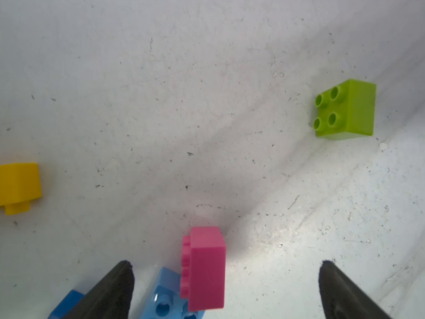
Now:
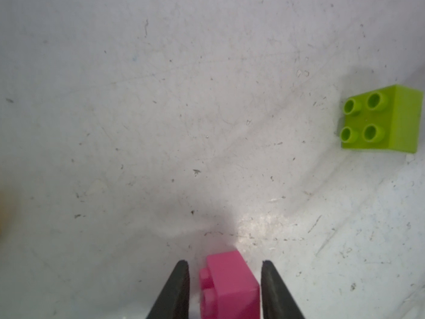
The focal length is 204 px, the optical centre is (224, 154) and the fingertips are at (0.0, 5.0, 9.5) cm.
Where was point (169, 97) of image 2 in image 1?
[168, 95]
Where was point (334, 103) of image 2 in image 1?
[307, 98]
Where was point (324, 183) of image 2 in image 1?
[301, 166]
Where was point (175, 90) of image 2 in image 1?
[172, 90]
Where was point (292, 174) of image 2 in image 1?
[272, 158]
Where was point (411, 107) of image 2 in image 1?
[365, 96]
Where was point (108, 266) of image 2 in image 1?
[120, 227]
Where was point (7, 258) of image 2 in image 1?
[46, 216]
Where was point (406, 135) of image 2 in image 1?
[361, 119]
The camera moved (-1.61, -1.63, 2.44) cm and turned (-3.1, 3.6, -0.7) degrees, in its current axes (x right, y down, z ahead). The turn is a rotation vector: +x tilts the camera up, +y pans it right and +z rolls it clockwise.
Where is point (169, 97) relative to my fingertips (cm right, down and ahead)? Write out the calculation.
Same point in image 1: (168, 95)
Lens distortion: small
With the camera's turn undone = (168, 95) rotated by (3.1, -3.6, 0.7) degrees = (154, 81)
Shift in y = 81 - 97 = -16 px
Pixels from centre = 81 - 154 = -73 px
Depth = (focal length * move down - pixels from centre * move ahead) / shift = (204 * (-1.63) - (-73) * 2.44) / (-16) = (-332.52 - (-178.12)) / (-16) = -154.4 / (-16) = 9.7 cm
Right of the camera = (x - centre x) * depth / focal length = (169 - 224) * 9.7 / 204 = -2.6 cm
Down from the camera = (y - centre y) * depth / focal length = (97 - 154) * 9.7 / 204 = -2.7 cm
From the fingertips = (right, down, depth) - fingertips = (-2.6, -2.7, 9.7) - (0.0, 5.0, 9.5) = (-2.6, -7.7, 0.2) cm
Between the fingers? no
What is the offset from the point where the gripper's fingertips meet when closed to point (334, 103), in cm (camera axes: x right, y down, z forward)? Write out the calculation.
Same point in image 1: (307, 98)
Lens distortion: small
With the camera's turn undone = (307, 98) rotated by (3.1, -3.6, 0.7) degrees = (294, 88)
Shift in x = 294 - 334 = -40 px
Pixels from centre = 294 - 224 = 70 px
Depth = (focal length * move right - pixels from centre * move ahead) / shift = (204 * (-1.61) - 70 * 2.44) / (-40) = (-328.44 - 170.8) / (-40) = -499.24 / (-40) = 12.5 cm
Right of the camera = (x - centre x) * depth / focal length = (334 - 224) * 12.5 / 204 = 6.7 cm
Down from the camera = (y - centre y) * depth / focal length = (103 - 154) * 12.5 / 204 = -3.1 cm
From the fingertips = (right, down, depth) - fingertips = (6.7, -3.1, 12.5) - (0.0, 5.0, 9.5) = (6.7, -8.1, 3.0) cm
Between the fingers? no
